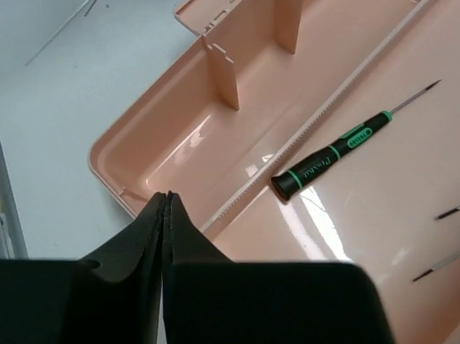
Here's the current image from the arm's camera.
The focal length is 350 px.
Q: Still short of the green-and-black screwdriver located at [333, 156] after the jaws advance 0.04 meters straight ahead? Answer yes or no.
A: Yes
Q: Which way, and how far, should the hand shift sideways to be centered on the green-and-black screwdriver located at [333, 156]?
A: Right 0.113 meters
